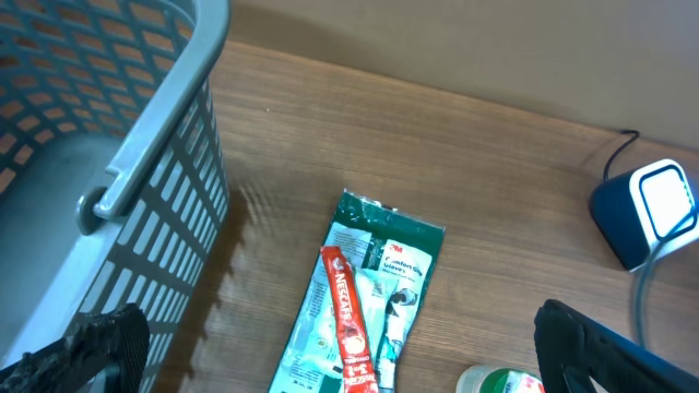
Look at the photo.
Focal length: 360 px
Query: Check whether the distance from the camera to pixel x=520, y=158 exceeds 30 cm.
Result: Yes.
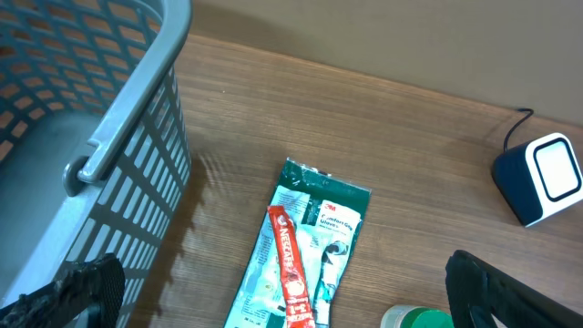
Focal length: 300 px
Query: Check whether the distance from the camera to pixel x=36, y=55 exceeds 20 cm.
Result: Yes.
